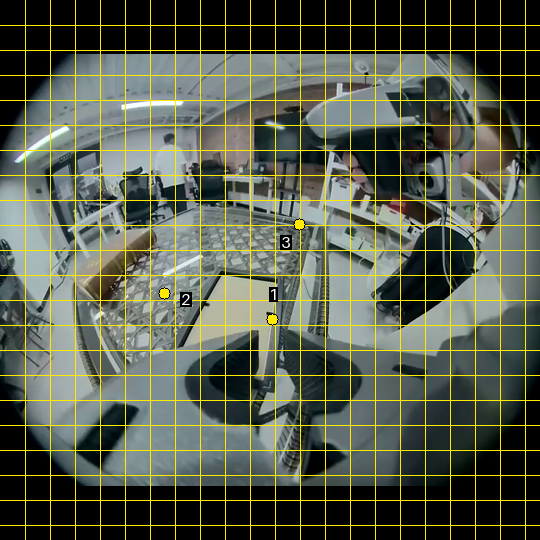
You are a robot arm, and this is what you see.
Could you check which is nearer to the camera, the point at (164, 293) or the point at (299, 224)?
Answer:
The point at (164, 293).
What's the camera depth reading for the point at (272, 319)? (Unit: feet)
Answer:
~0.5 ft.
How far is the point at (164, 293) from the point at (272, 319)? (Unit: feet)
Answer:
~0.6 ft.
